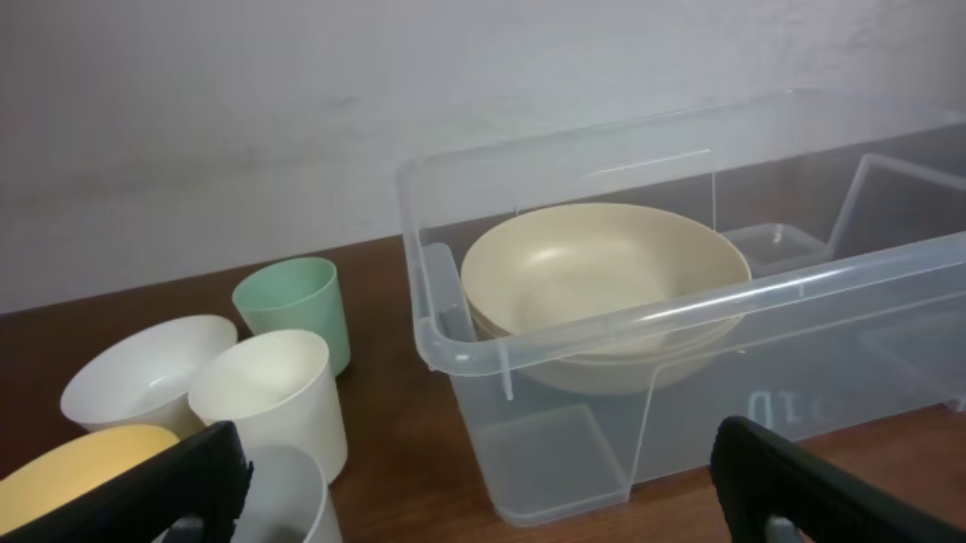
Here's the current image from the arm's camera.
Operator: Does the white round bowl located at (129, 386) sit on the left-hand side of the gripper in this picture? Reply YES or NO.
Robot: YES
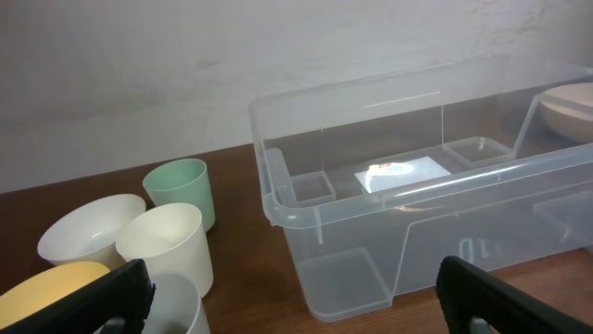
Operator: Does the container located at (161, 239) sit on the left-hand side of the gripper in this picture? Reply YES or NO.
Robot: YES
